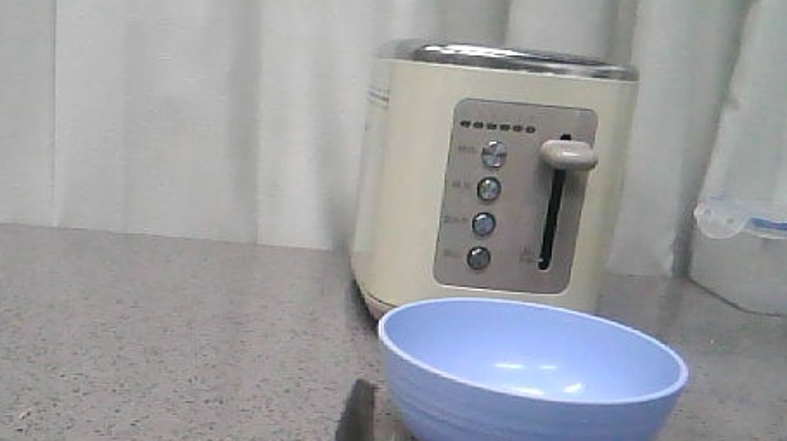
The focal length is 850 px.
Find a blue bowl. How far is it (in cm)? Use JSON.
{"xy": [557, 414], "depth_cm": 31.7}
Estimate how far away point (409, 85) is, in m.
0.486
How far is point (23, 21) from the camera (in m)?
0.695
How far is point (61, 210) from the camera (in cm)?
74.7
